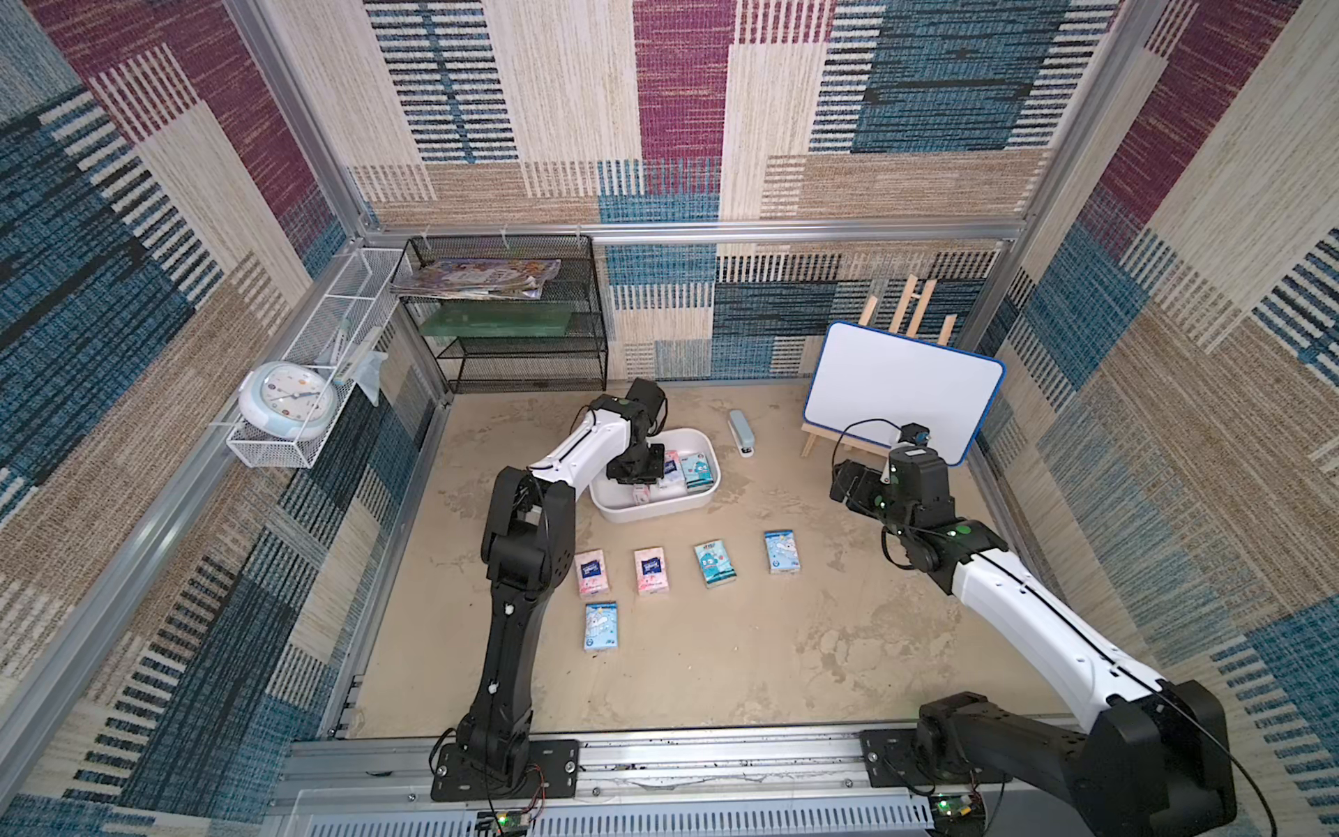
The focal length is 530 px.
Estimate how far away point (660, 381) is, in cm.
125.8
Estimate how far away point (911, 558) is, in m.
0.623
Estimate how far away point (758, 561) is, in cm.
94.2
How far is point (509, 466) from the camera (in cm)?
61.3
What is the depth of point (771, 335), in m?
1.177
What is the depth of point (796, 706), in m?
0.800
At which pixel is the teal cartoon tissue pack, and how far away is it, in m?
(715, 566), 0.916 m
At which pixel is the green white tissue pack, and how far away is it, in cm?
(695, 469), 104.3 cm
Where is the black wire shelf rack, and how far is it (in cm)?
(576, 362), 121.4 cm
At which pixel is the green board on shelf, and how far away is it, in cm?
(451, 318), 100.5 cm
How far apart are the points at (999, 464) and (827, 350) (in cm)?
45.9
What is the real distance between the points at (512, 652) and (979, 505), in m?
0.898
